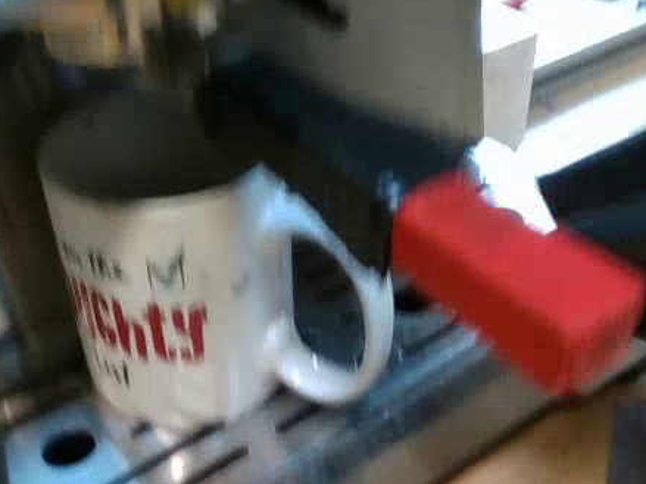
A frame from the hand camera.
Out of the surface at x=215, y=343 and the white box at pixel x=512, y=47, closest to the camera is the surface at x=215, y=343.
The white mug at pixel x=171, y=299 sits 28.1 cm from the camera.
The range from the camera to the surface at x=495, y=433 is 36.0 cm.
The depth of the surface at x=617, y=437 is 11.6 cm.
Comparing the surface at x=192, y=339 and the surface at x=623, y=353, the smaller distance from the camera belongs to the surface at x=623, y=353.
